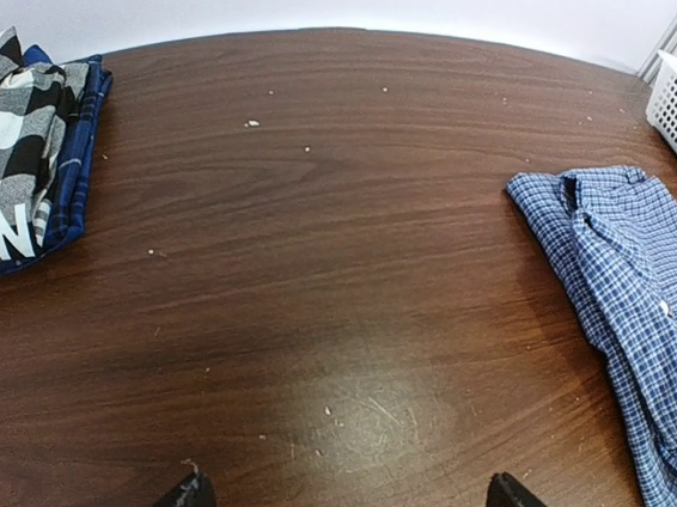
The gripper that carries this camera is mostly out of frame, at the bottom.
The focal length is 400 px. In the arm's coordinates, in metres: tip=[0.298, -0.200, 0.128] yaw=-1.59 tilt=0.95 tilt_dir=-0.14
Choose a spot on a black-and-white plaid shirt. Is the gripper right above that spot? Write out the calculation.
Black-and-white plaid shirt: at (13, 109)
Going straight down, the gripper lands at: (313, 498)
Gap right in the picture ≈ -0.247 m
Gap up in the picture ≈ 0.219 m
Picture right, in the arm's axes = (cos(yaw), sin(yaw)) = (cos(-1.59), sin(-1.59)) = (-0.019, -1.000)
Picture up, in the arm's axes = (-sin(yaw), cos(yaw)) = (1.000, -0.019)
Move = gap right × picture right + gap up × picture up = -0.247 × (-0.019, -1.000) + 0.219 × (1.000, -0.019) = (0.224, 0.243) m
Target = tip + move = (0.298, -0.200) + (0.224, 0.243) = (0.522, 0.043) m
Distance to move = √(0.224² + 0.243²) = 0.330 m
Lined up (within 0.02 m)? 0.330 ≥ 0.02, so no
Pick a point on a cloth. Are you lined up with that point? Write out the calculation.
Cloth: at (629, 262)
Going straight down, the gripper lands at: (313, 498)
Gap right in the picture ≈ 0.213 m
Gap up in the picture ≈ 0.137 m
Picture right, in the arm's axes = (cos(yaw), sin(yaw)) = (cos(-1.59), sin(-1.59)) = (-0.019, -1.000)
Picture up, in the arm's axes = (-sin(yaw), cos(yaw)) = (1.000, -0.019)
Move = gap right × picture right + gap up × picture up = 0.213 × (-0.019, -1.000) + 0.137 × (1.000, -0.019) = (0.133, -0.216) m
Target = tip + move = (0.298, -0.200) + (0.133, -0.216) = (0.431, -0.416) m
Distance to move = √(0.133² + (-0.216)²) = 0.254 m
Lined up (within 0.02 m)? 0.254 ≥ 0.02, so no
